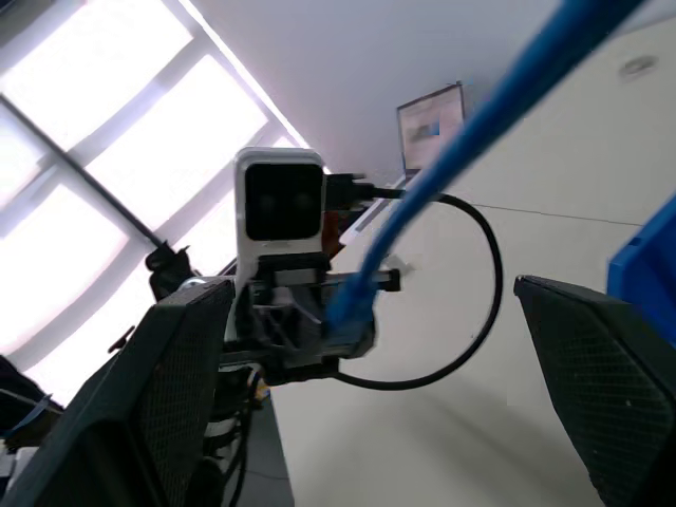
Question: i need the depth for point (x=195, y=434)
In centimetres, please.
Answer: It's 7.7 centimetres away.

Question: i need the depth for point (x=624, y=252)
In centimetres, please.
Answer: It's 20.6 centimetres away.

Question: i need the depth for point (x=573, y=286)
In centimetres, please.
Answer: It's 9.0 centimetres away.

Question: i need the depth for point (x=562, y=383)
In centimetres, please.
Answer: It's 8.3 centimetres away.

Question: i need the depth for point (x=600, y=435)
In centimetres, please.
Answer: It's 7.1 centimetres away.

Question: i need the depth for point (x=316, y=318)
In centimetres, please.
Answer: It's 14.1 centimetres away.

